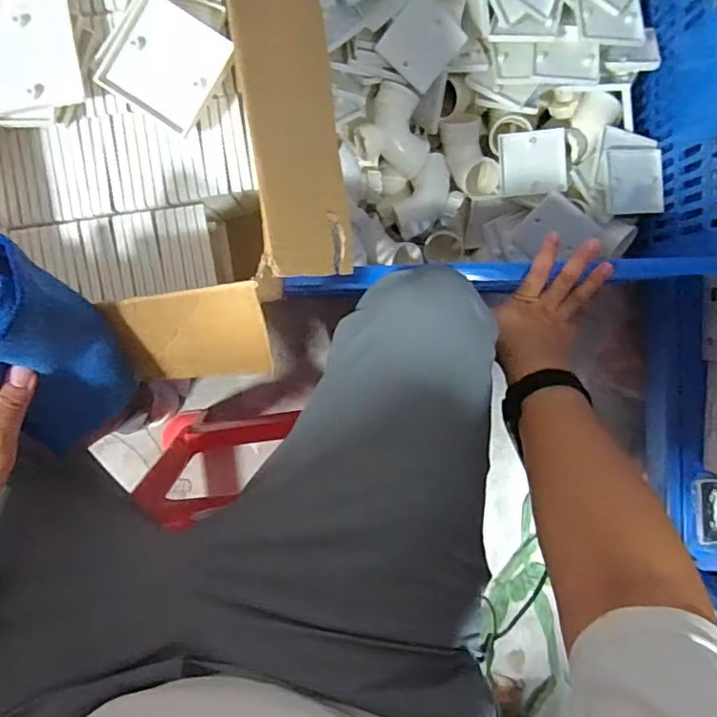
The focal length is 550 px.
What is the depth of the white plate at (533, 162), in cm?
74.1
